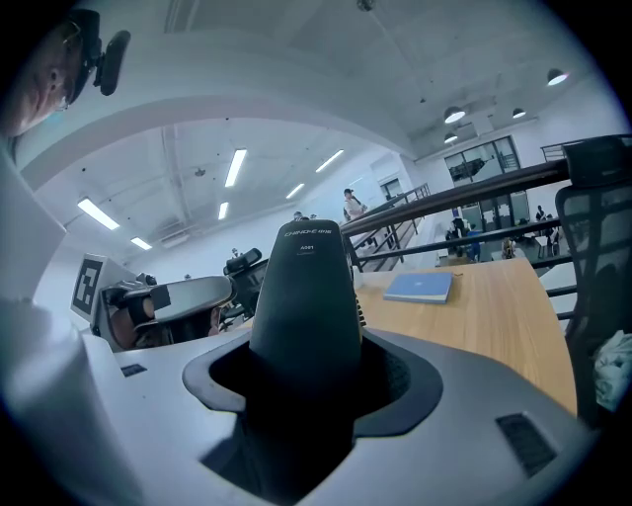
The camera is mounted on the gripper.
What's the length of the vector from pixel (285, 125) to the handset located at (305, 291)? 406.5 centimetres
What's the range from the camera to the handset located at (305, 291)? 9.3 centimetres
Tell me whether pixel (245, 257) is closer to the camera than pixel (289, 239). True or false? False
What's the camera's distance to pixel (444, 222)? 475.9 centimetres
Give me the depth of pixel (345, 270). 10.1 centimetres
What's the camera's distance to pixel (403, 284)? 50.0 centimetres
